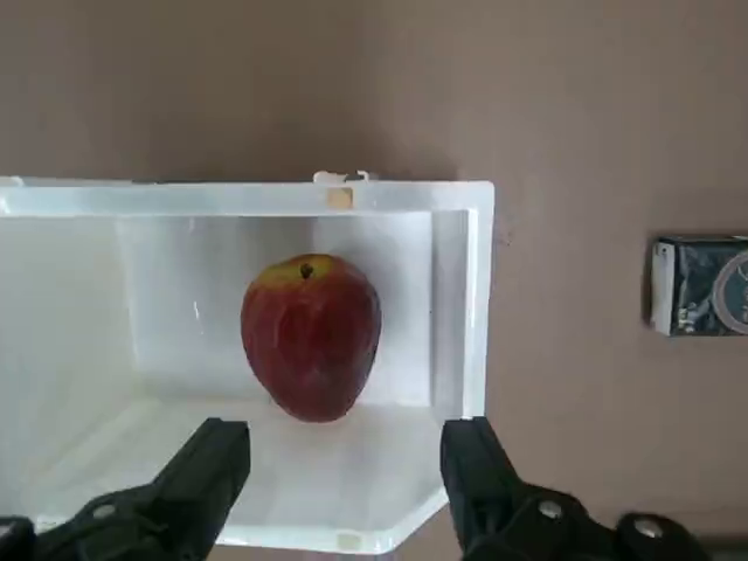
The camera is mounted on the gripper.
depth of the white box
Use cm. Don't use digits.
Twenty-nine centimetres.
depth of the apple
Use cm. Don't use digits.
Twenty-one centimetres.
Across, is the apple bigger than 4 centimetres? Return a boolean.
True
